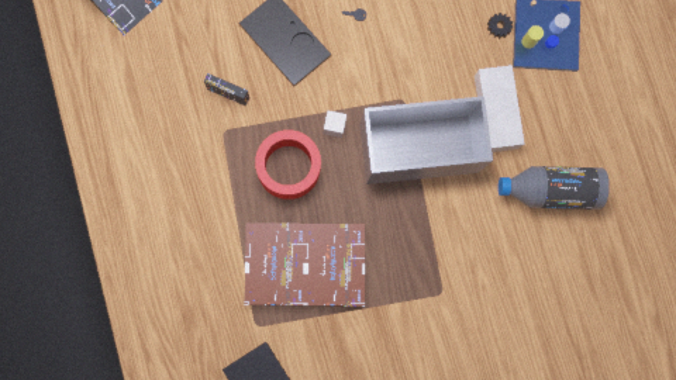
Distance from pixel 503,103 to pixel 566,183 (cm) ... 17cm
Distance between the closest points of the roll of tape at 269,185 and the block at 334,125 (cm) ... 3cm
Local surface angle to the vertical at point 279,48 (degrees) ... 90 deg
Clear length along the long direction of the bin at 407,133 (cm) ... 17cm
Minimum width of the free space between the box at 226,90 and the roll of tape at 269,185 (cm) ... 8cm
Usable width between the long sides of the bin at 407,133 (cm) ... 9cm
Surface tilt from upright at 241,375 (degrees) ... 90 deg
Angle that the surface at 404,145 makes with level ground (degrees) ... 0 deg
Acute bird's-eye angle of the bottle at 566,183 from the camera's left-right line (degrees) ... 1 deg
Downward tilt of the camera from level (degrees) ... 79 deg
